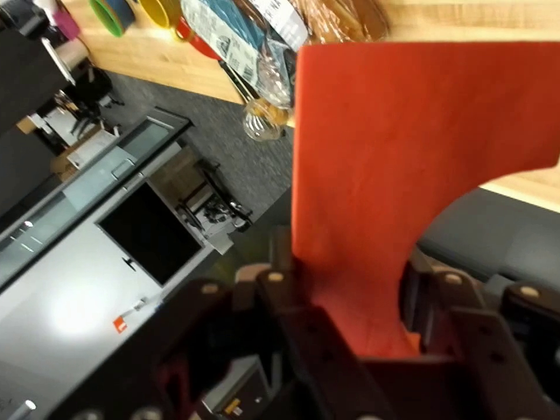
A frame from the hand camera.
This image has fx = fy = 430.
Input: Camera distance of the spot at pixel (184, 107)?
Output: 363.4 cm
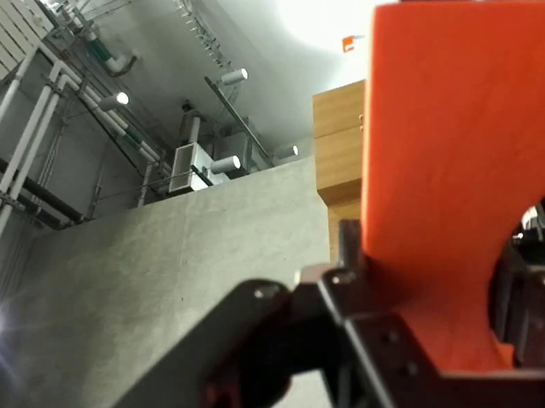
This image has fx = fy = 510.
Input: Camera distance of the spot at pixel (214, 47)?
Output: 502.3 cm
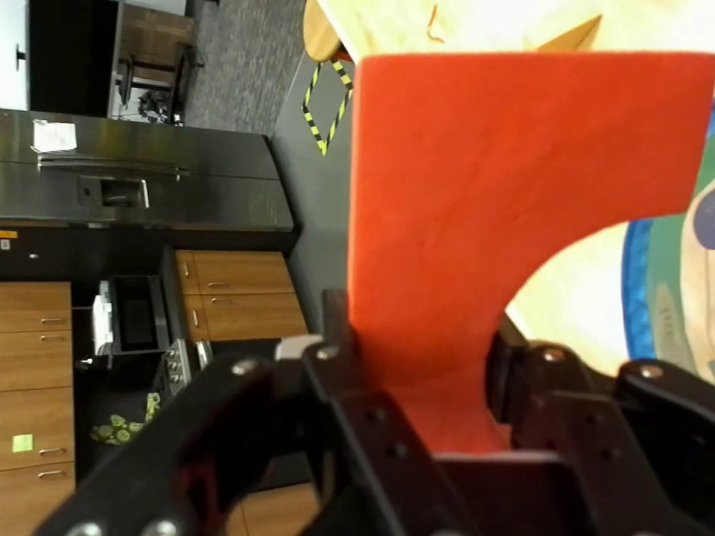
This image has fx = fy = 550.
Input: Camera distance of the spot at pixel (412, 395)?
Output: 14.0 cm
